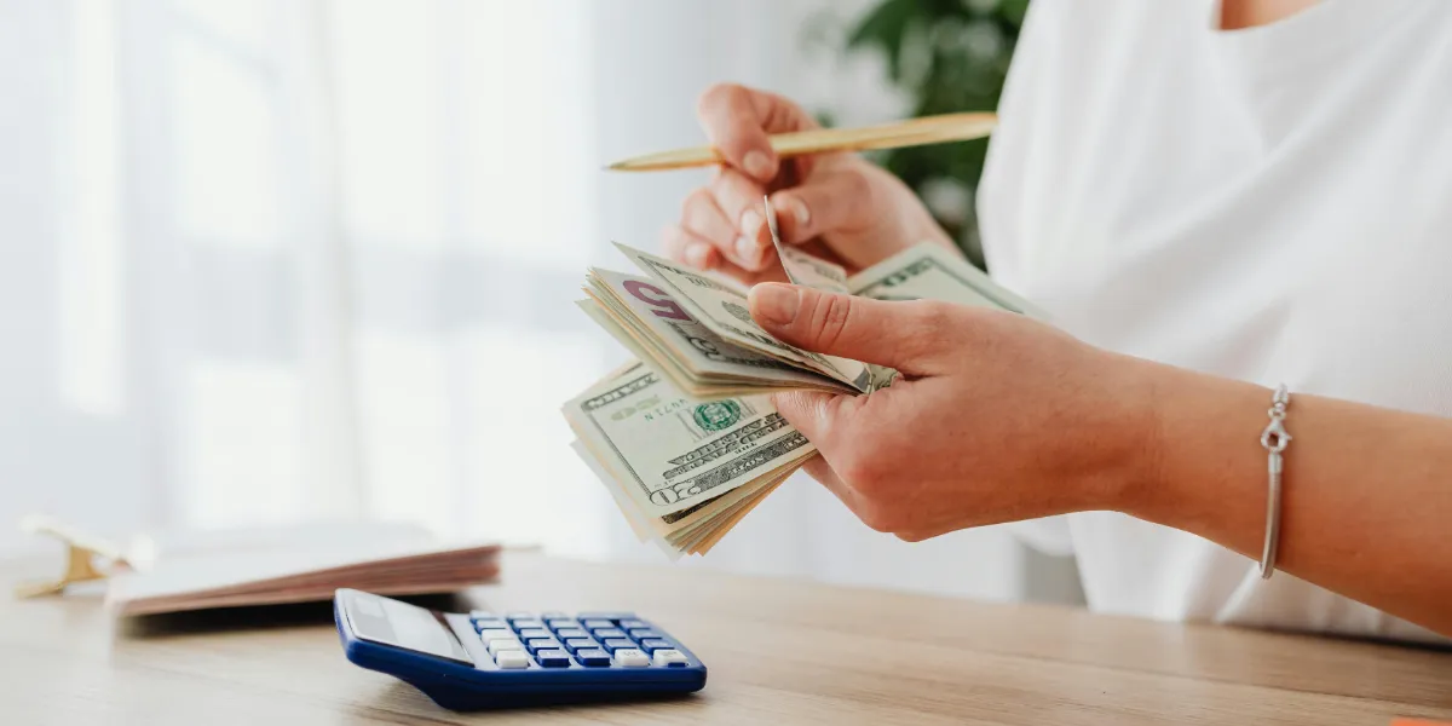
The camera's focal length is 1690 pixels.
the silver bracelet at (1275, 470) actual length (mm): 64
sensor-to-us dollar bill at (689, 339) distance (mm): 551
